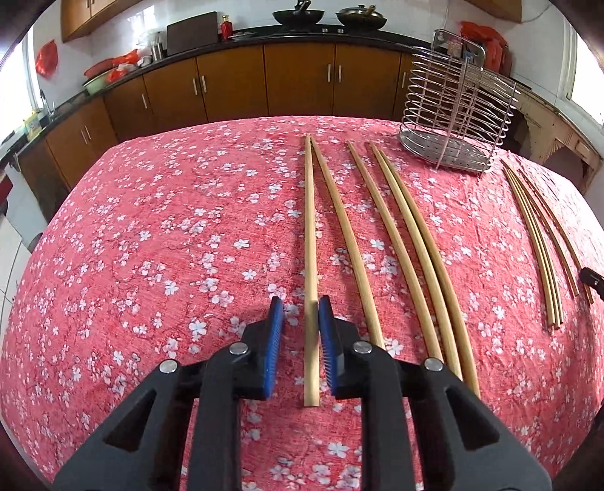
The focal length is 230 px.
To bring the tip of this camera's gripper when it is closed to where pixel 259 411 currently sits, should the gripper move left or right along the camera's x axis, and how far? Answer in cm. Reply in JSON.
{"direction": "left", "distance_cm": 2.1}

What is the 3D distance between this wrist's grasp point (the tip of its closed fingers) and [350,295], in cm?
3.1

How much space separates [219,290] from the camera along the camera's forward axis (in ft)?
0.46

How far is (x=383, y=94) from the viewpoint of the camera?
1110mm

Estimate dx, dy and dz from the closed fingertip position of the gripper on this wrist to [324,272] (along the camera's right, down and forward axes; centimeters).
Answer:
(1.5, -1.8, 1.7)

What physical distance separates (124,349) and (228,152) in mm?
225

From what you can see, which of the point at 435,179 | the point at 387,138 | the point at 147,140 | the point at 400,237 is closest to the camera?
the point at 400,237

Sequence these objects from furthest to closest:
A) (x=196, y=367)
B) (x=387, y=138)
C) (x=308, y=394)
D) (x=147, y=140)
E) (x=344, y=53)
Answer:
(x=344, y=53) > (x=147, y=140) > (x=387, y=138) > (x=308, y=394) > (x=196, y=367)

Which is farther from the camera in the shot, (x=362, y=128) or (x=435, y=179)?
(x=362, y=128)

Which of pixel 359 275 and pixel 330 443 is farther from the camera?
pixel 359 275

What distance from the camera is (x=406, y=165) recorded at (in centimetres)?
22.9

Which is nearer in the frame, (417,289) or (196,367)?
(196,367)

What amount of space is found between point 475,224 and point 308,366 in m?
0.19

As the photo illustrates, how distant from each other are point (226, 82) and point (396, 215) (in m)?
1.34

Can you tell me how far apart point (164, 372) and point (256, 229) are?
0.407ft

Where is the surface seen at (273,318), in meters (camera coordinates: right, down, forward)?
(-0.013, 0.033, 0.101)

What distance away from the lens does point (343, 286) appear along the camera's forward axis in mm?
141

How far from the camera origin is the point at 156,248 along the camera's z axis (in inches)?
6.30

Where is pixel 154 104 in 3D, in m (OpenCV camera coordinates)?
(-0.929, -0.891, 1.054)

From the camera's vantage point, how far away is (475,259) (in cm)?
15.0

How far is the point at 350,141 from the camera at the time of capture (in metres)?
0.26

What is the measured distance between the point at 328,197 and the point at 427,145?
15.5 cm

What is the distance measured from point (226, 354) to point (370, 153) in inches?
9.70

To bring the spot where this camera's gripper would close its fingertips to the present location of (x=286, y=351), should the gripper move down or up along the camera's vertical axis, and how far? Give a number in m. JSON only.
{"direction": "down", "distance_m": 0.022}

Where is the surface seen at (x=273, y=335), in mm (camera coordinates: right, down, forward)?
(-11, 36, 89)

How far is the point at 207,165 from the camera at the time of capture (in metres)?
0.23

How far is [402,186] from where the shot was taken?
0.20m
